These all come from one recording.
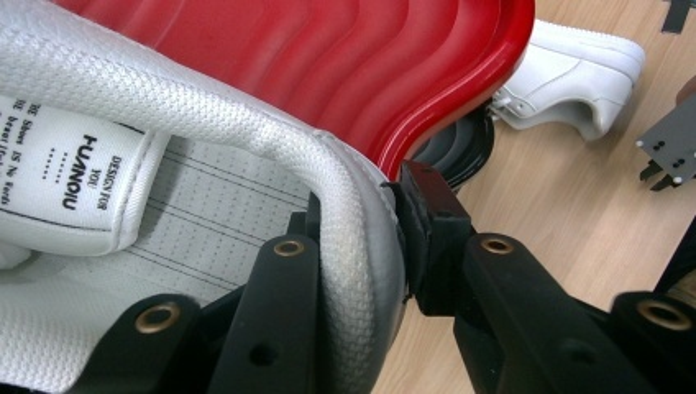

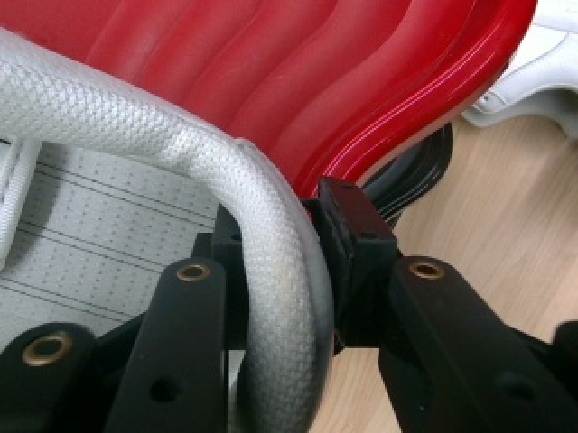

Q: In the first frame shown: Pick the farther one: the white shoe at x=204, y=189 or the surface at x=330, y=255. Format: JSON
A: {"value": "white shoe at x=204, y=189"}
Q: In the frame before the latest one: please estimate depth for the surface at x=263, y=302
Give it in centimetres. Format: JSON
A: {"value_cm": 6.2}
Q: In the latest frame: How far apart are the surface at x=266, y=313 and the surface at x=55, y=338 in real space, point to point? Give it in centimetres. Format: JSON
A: {"value_cm": 3.7}
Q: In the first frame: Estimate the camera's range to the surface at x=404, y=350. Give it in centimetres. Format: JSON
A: {"value_cm": 48.1}
